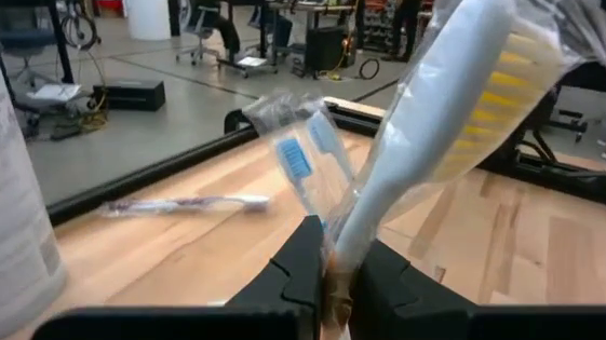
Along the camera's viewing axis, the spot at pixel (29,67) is 317 cm out.
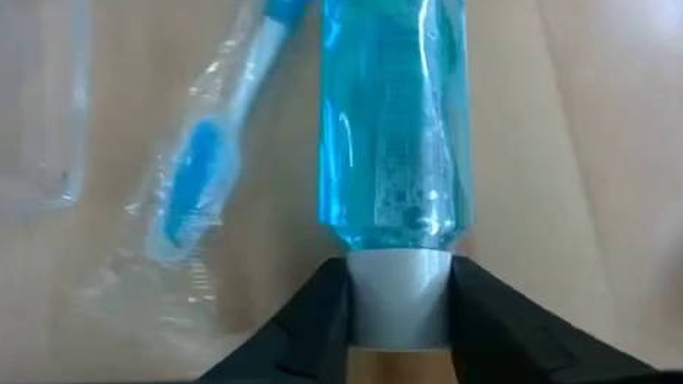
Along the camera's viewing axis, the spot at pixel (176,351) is 10 cm out.
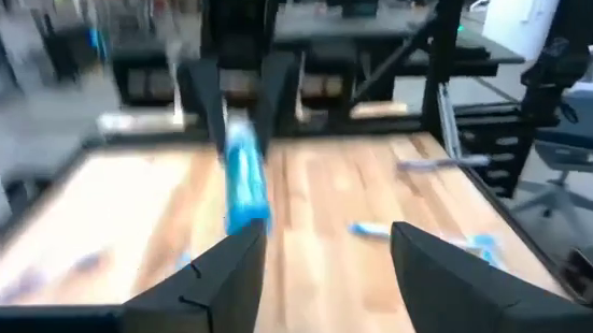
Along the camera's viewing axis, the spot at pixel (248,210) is 17 cm out.
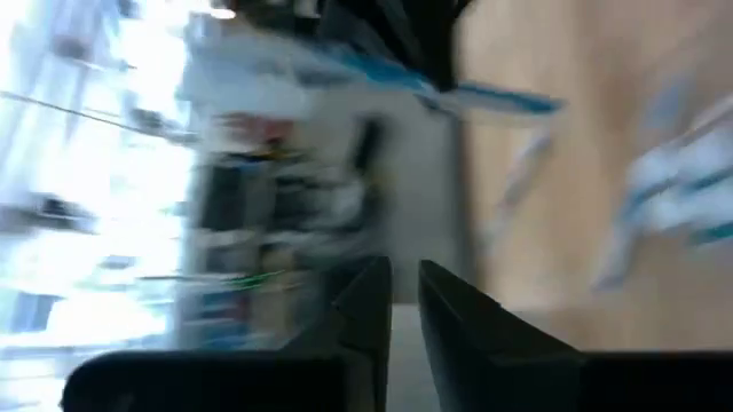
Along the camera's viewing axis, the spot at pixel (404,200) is 282 cm out.
